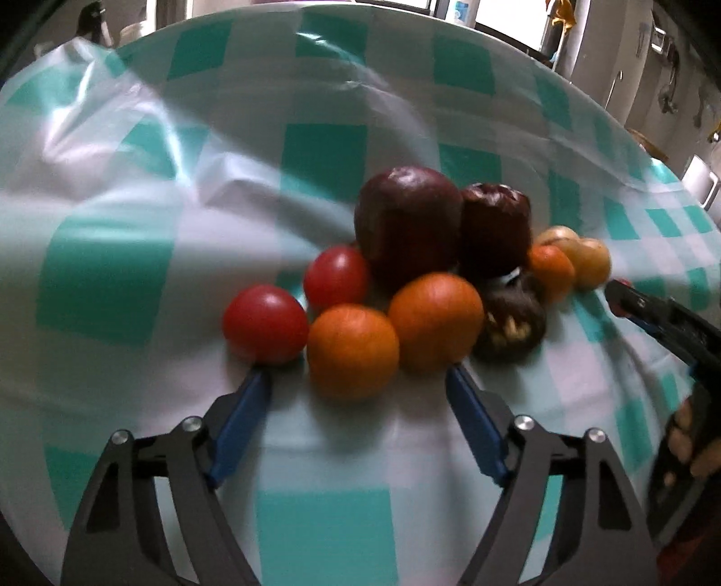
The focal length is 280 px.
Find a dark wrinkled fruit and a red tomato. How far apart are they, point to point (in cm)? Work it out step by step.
Dark wrinkled fruit: pixel (512, 325), depth ≈ 11.8 cm
Red tomato: pixel (266, 325), depth ≈ 10.8 cm
Difference across the image ≈ 11.1 cm
Depth difference = 11.8 − 10.8 = 1.0 cm
Straight-line distance = √(difference across the image² + depth difference²) = √(11.1² + 1.0²) = 11.1 cm
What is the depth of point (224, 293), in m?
0.116
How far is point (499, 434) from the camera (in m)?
0.068
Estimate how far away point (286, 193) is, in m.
0.160
